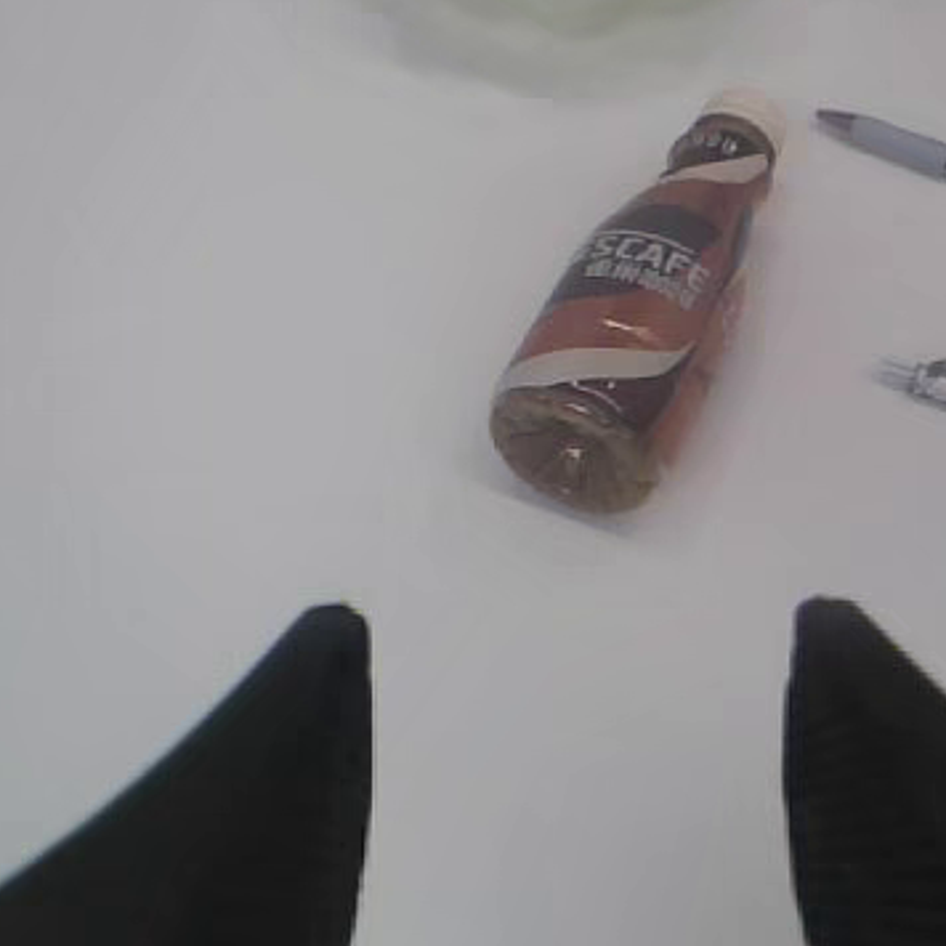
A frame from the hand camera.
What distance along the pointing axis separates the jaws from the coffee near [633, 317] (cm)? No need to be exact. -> Approximately 26 centimetres.
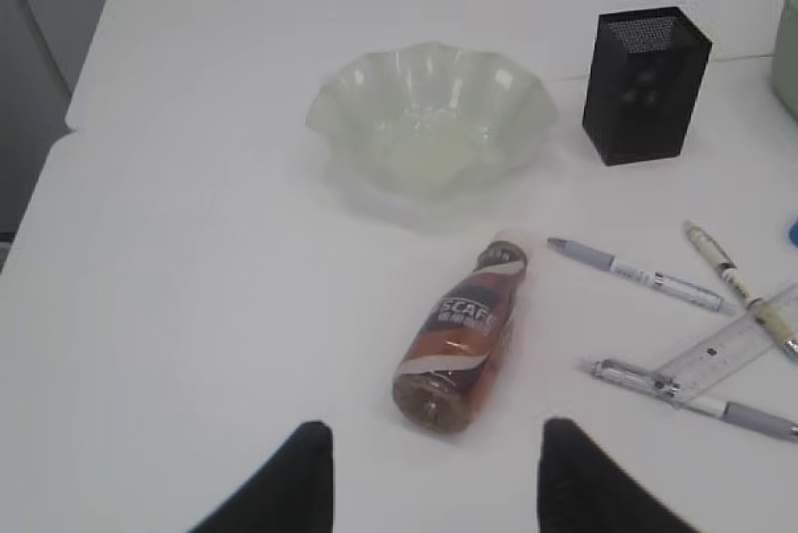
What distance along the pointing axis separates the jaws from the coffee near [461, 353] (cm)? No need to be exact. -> Approximately 26 centimetres.
